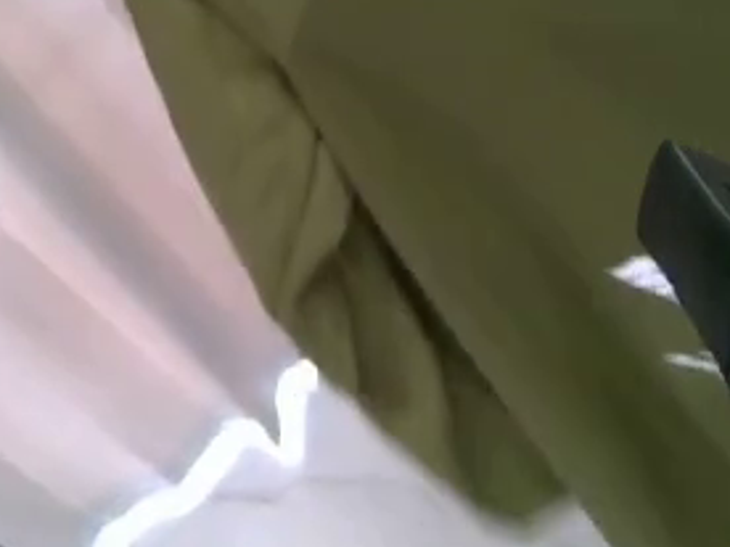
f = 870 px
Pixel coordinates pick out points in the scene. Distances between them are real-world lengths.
As the crow flies, the spot at column 300, row 424 to the spot at column 125, row 334 is 0.37 m.
The straight-line distance between the spot at column 144, row 310 and the spot at column 22, row 199 is 0.26 m.
The spot at column 27, row 498 is at a depth of 1.29 m.
Looking at the spot at column 22, row 199 and the spot at column 173, row 231, what sits nearer the lens is the spot at column 22, row 199.
The spot at column 300, row 424 has a depth from the camera of 1.48 m.
